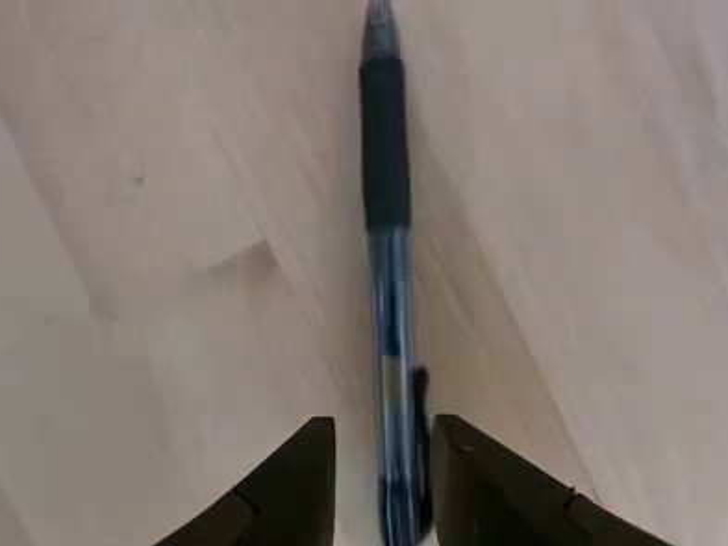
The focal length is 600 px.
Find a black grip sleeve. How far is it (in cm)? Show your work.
Position in the image: (382, 74)
Endpoints: (382, 59), (388, 228)
Apparent span = sqrt((388 - 382)**2 + (228 - 59)**2) = 169 px
Real span ~ 3.9 cm
Depth = focal length * real span / apparent span = 600 * 3.9 / 169 = 13.8 cm
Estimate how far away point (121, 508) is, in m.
0.16
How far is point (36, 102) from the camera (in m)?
0.15
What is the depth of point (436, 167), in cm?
14.3
